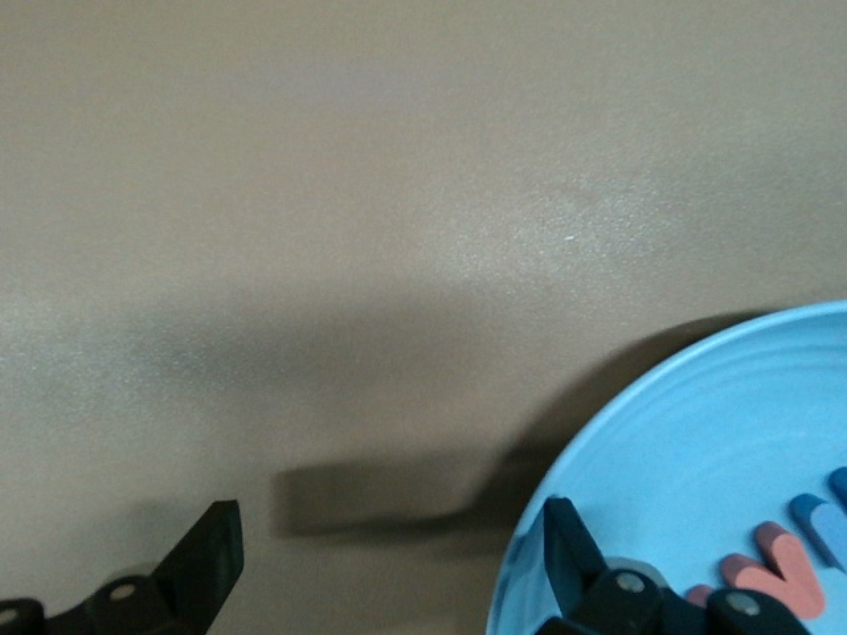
Relative to the camera, the blue plate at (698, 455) sits at a depth of 0.148 m.
For the TCP to aim directly at the blue plate, the required in-plane correction is 0.090 m to the right and 0.022 m up.
